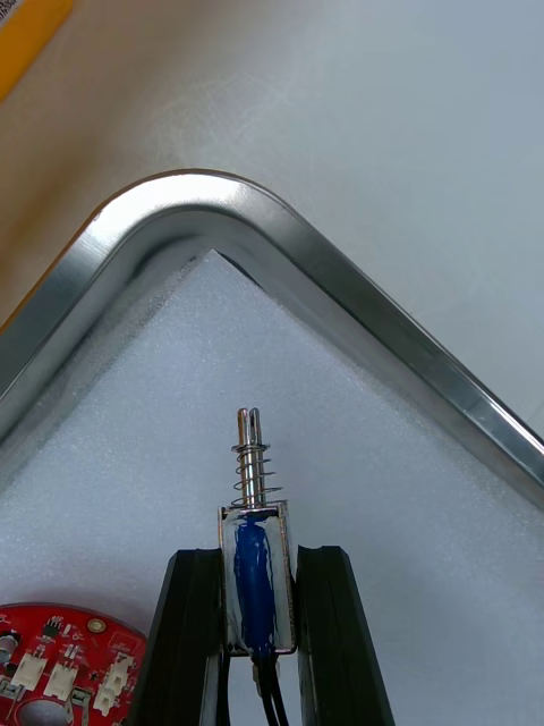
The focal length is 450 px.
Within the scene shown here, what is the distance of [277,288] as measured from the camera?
154 millimetres

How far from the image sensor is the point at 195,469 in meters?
0.163

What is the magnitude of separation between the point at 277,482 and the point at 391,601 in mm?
72

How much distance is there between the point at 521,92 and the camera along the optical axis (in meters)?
0.159

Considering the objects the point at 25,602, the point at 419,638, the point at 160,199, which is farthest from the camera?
the point at 419,638

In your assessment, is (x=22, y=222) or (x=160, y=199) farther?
(x=22, y=222)

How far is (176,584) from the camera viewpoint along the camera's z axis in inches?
3.46

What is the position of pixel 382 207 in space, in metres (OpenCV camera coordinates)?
(0.044, -0.052, 0.160)

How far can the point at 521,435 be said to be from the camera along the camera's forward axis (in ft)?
0.472

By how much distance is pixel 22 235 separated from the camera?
0.150 m

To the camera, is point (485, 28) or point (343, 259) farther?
point (485, 28)

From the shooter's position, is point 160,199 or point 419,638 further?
point 419,638

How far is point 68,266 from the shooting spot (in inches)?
4.78

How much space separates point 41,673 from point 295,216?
6.89 inches

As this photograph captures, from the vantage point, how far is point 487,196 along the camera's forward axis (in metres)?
0.163

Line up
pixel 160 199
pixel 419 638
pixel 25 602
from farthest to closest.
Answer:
pixel 419 638 → pixel 25 602 → pixel 160 199

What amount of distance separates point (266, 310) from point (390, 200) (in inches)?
2.37

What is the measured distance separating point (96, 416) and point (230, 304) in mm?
61

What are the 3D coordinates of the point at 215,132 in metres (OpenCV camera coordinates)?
(-0.015, -0.075, 0.151)

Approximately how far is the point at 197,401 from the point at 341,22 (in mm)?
139

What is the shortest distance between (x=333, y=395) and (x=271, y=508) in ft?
0.241

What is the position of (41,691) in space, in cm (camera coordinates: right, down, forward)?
(-7.7, 11.9, 15.4)

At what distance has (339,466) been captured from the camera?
6.67 inches
